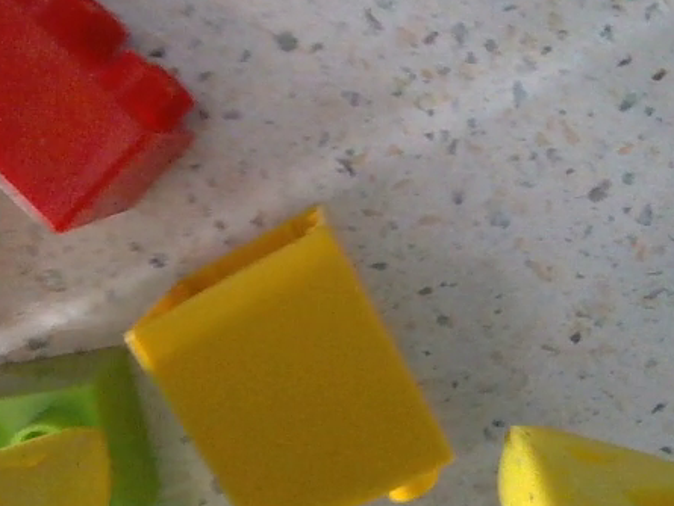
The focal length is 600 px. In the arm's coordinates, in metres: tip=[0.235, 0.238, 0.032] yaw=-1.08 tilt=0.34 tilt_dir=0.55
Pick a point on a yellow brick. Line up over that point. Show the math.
Yellow brick: pixel (285, 385)
Spot straight below the gripper: (303, 458)
Error right in the image ≈ -0.002 m
Error up in the image ≈ 0.016 m
Image right, in the arm's axes = (cos(yaw), sin(yaw)) = (cos(-1.08), sin(-1.08)) = (0.471, -0.882)
Image up, in the arm's axes = (-sin(yaw), cos(yaw)) = (0.882, 0.471)
Move = error right × image right + error up × image up = -0.002 × (0.471, -0.882) + 0.016 × (0.882, 0.471) = (0.013, 0.009) m
Goal = tip + move = (0.235, 0.238) + (0.013, 0.009) = (0.248, 0.247) m
Distance to move = √(0.013² + 0.009²) = 0.016 m
Already lined up (within 0.02 m)? 0.016 < 0.02, so yes
